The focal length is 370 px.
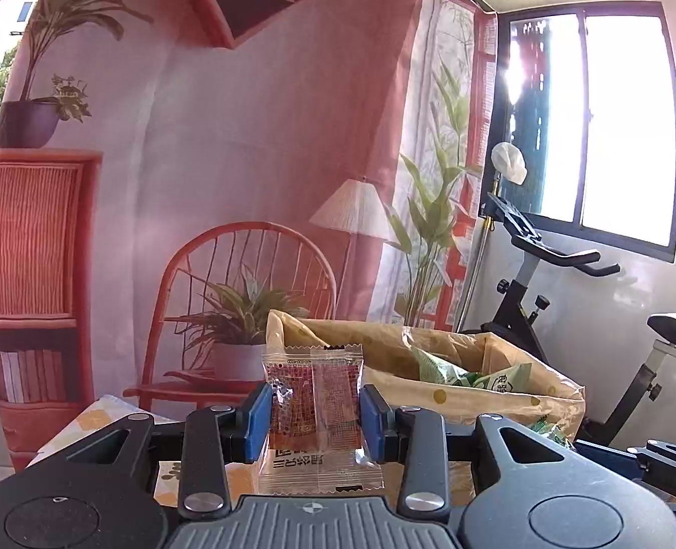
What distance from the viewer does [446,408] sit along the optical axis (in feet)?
0.831

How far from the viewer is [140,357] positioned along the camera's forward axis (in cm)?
62.7

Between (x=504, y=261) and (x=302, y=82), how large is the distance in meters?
1.257

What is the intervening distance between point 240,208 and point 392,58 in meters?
0.536

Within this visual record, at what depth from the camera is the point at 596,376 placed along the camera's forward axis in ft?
3.775

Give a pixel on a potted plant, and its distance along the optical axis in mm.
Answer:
[241, 326], 735 mm

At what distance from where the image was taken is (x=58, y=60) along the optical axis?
41.3 cm

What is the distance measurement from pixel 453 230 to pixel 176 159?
31.03 inches

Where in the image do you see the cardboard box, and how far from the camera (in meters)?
[446,366], 0.399 meters

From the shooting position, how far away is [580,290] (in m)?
1.286

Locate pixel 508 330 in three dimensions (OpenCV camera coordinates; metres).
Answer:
(0.631, 0.196, 1.274)

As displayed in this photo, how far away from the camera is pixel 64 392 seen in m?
0.522

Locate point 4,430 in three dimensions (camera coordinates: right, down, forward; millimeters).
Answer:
(-628, 282, 449)

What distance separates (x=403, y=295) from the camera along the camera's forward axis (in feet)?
3.298

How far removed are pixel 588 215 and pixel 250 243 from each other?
1.479 metres

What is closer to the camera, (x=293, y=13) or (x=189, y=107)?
(x=189, y=107)

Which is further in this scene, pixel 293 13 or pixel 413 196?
pixel 413 196

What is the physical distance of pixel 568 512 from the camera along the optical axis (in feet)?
0.160

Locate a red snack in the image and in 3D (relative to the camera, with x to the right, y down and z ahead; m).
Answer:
(316,406), at (-0.009, 0.054, 0.149)

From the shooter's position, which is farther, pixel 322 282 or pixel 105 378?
pixel 322 282
